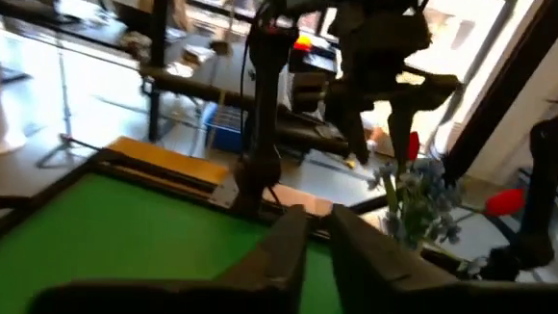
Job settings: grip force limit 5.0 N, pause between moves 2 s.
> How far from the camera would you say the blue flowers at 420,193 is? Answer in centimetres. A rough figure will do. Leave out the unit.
45
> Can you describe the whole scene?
A green surface with a dark edge fills the lower left, with blurry dark gripper fingers in front of it. Beyond it are dark robot arms and a bunch of bluish flowers with red shapes nearby. The background is a cluttered room with a pale floor and bright windows.
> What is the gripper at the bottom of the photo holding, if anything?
Nothing that can be seen
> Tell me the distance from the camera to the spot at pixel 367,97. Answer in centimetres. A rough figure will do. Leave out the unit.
34
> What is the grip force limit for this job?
5.0 N
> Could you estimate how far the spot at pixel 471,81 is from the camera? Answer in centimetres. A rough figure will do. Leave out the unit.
325
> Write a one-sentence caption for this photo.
A robot's wrist camera looks across a green work surface toward dark robot arms, flowers and a bright window.
